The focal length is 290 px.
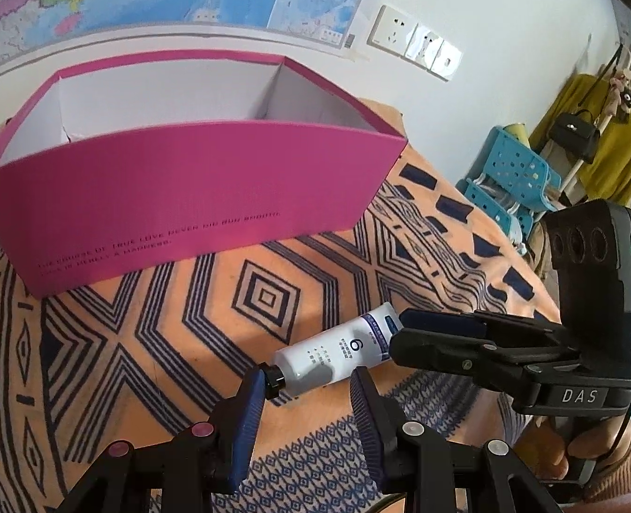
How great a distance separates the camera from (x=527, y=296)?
0.991 ft

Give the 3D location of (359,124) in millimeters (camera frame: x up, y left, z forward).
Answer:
(120, -40, 241)

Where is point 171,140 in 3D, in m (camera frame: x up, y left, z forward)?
(0.058, 0.067, 0.118)

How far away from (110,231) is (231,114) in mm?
272

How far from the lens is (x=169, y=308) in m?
0.16

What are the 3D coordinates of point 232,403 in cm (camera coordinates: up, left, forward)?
(-4.7, 2.7, 8.3)

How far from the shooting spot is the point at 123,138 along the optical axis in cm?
10.2

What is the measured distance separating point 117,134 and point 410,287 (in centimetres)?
23.2

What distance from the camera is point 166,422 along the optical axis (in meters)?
0.11

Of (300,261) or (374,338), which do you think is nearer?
(374,338)

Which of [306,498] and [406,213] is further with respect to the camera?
[406,213]

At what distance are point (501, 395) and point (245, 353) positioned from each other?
0.21 meters

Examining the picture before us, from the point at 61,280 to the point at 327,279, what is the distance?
0.19m

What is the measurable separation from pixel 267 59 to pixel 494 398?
0.43 m

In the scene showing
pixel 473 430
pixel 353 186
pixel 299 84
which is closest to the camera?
pixel 473 430

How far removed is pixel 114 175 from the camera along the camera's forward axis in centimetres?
11.2

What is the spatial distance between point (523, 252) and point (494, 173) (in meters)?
0.28

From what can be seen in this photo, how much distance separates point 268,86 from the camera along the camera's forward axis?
0.33 meters

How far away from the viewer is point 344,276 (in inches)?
8.80

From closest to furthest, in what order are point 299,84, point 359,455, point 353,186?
point 359,455, point 353,186, point 299,84

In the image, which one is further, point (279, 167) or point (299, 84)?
point (299, 84)

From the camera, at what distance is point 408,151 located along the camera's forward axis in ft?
1.56

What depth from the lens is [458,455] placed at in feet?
0.20
